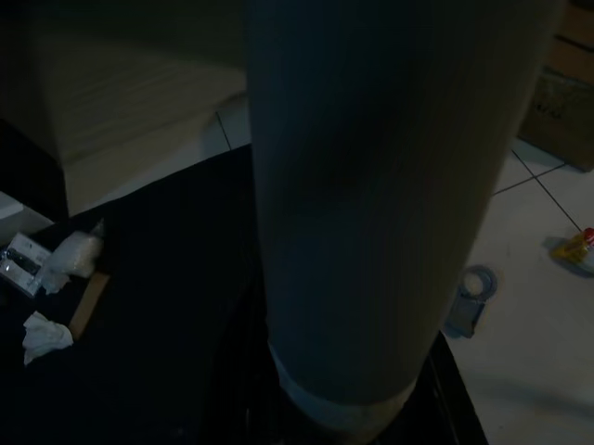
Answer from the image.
Prompt: Of the two, the surface at (303, 239) and the surface at (60, 238), which one is farther back?
Response: The surface at (60, 238)

Prompt: Depth to the surface at (496, 319), please. (Unit: m)
Response: 0.676 meters

Prompt: How far off is the surface at (22, 334) from whoever took this picture in m?
Response: 0.818 meters

Prompt: What is the depth value of the surface at (63, 309) in m?
Response: 0.827 meters

Prompt: Depth reading at the surface at (96, 194) in m?
Response: 0.929 meters

Prompt: Please tell me the depth of the surface at (59, 255) as seen from the camera. (Unit: m)
Response: 0.829 meters

Prompt: How far do you reckon the surface at (59, 255) is from the surface at (60, 238) in m?
Response: 0.080 meters

